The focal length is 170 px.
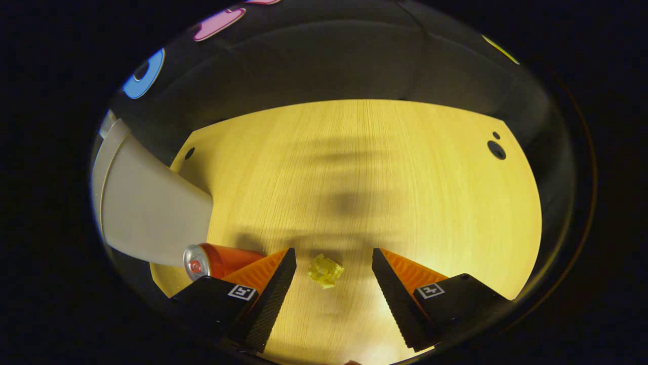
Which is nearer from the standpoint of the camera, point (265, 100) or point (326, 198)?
point (326, 198)

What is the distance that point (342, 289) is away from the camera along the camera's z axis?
0.192 m

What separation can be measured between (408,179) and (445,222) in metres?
0.110

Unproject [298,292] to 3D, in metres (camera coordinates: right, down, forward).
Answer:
(-0.041, 0.184, 0.197)

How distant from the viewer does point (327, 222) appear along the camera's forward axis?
0.811 ft

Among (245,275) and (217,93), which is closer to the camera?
(245,275)

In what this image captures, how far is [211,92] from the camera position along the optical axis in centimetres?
25.9

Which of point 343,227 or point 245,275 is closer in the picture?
point 245,275

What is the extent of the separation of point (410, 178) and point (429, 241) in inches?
5.03

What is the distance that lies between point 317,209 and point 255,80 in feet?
1.211

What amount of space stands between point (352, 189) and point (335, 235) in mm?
90

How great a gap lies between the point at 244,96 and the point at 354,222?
0.421 meters

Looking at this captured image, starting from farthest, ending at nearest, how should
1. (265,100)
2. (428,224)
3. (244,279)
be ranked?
(265,100), (428,224), (244,279)

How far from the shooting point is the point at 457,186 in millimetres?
233

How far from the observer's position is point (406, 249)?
205mm

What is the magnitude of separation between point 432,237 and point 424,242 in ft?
0.057

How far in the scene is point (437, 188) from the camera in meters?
0.240

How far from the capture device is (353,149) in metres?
0.300

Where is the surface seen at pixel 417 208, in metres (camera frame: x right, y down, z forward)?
(0.150, 0.040, 0.231)

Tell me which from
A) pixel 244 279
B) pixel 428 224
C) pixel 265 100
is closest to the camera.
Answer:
pixel 244 279

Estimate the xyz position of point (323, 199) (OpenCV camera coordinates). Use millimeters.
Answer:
(-4, 24, 267)

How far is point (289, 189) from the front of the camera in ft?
0.923

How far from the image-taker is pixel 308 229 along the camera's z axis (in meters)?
0.244
